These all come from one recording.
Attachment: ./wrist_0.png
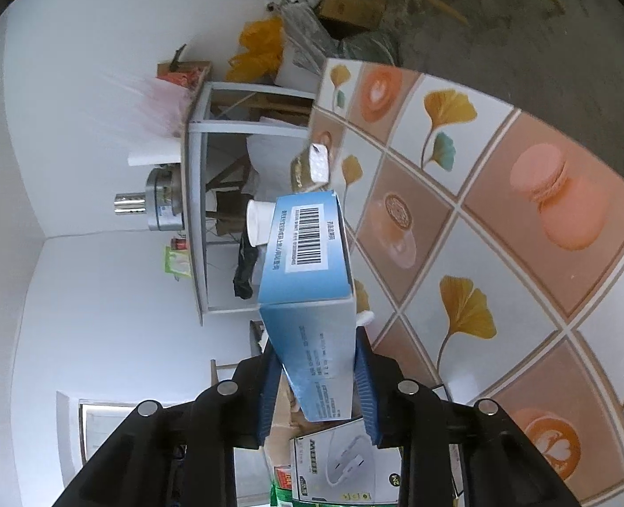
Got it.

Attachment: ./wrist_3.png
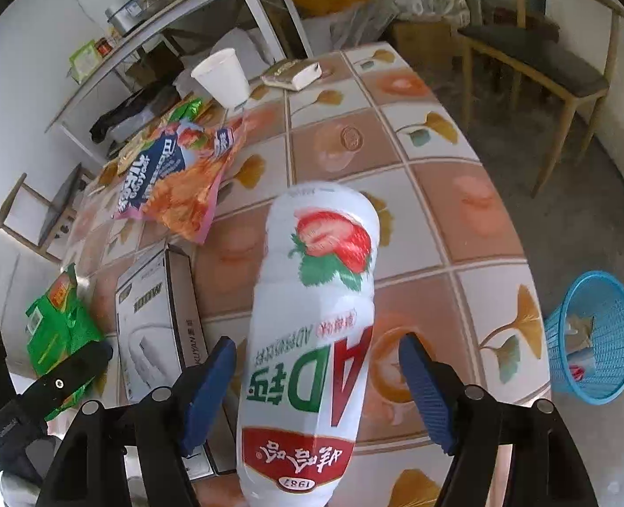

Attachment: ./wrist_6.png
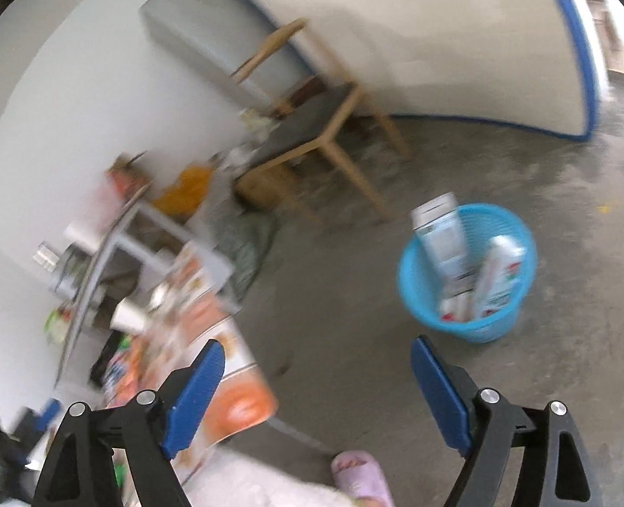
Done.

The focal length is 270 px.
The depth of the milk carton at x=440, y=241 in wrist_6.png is 47.7 cm.
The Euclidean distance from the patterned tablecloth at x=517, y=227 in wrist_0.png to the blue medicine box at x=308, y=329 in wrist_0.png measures 11.8 cm.
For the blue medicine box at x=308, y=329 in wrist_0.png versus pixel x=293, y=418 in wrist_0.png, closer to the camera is the blue medicine box at x=308, y=329 in wrist_0.png.
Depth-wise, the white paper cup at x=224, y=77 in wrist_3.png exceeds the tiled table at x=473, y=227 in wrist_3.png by 14.9 cm.
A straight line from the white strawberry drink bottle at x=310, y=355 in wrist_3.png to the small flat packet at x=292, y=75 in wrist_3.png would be 35.6 cm long.
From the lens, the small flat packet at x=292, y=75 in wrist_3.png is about 31.4 cm away.
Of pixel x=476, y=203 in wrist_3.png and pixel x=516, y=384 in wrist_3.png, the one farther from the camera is pixel x=476, y=203 in wrist_3.png.
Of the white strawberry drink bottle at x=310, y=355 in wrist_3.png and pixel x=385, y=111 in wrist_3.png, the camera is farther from pixel x=385, y=111 in wrist_3.png.
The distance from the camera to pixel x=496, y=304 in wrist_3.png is 14.1 cm.
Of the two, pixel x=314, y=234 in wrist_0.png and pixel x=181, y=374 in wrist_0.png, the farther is pixel x=181, y=374 in wrist_0.png.
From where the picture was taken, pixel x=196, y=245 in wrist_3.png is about 24.1 cm away.
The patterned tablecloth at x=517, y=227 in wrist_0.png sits 11.1 cm from the camera.
